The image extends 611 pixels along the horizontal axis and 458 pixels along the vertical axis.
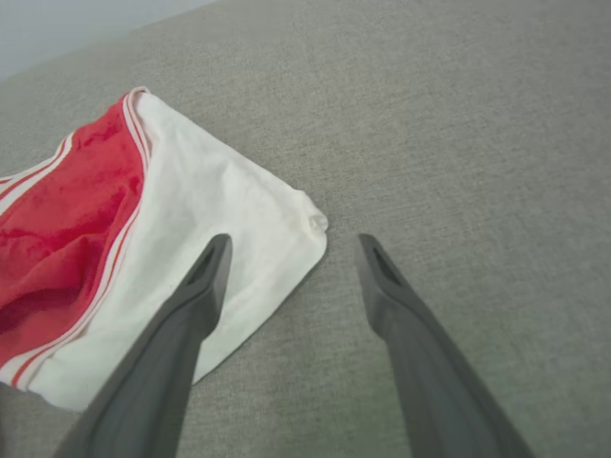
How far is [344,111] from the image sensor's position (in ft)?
0.616

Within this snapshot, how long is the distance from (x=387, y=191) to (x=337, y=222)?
0.030 m

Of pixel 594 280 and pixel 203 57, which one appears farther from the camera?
pixel 203 57

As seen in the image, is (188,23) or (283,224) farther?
(188,23)

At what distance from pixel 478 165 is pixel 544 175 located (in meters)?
0.030

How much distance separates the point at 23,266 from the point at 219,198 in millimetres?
113

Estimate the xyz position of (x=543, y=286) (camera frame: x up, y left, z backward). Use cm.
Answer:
(-2.4, -9.9, -13.0)

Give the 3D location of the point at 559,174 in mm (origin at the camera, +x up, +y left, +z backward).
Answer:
(26, -122, -150)

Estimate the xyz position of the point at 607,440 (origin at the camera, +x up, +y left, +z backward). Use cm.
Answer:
(-7.3, -10.4, -10.4)

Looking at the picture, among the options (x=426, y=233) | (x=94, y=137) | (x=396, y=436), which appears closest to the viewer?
(x=396, y=436)

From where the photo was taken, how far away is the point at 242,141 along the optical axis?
188 mm

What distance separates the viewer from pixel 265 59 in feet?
0.737

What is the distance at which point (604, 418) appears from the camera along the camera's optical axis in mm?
107

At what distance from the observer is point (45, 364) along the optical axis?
0.114 m

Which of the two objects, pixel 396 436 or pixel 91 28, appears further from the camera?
pixel 91 28

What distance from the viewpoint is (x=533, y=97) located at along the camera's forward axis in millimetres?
174

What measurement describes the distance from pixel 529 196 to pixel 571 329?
6.0cm

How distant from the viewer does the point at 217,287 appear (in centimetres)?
8.9

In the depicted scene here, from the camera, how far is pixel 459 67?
19.2cm

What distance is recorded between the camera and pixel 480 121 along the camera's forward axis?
0.171 m

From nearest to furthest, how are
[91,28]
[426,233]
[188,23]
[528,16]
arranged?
[426,233] → [528,16] → [188,23] → [91,28]

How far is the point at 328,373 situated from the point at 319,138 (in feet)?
0.406

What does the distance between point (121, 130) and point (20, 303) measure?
0.105 metres
